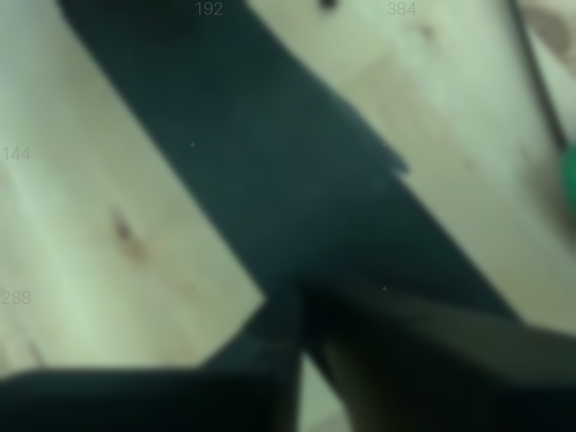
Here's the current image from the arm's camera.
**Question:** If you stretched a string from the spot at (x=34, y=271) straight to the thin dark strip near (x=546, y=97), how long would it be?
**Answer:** 0.229m

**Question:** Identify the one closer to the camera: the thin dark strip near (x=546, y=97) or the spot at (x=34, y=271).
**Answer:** The thin dark strip near (x=546, y=97)

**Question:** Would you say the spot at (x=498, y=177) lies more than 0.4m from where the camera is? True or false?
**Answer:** False

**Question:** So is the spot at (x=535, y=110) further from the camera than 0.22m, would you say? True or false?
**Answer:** False

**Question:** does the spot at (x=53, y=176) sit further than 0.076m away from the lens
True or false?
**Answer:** True

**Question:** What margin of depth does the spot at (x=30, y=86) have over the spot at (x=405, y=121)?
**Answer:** 0.038m

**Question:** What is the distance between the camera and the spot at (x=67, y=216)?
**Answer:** 0.186m

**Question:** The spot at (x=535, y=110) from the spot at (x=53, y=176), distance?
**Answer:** 0.208m

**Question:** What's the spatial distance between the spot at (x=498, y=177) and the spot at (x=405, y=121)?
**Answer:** 0.040m

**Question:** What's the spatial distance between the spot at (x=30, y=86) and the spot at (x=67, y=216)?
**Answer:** 0.071m

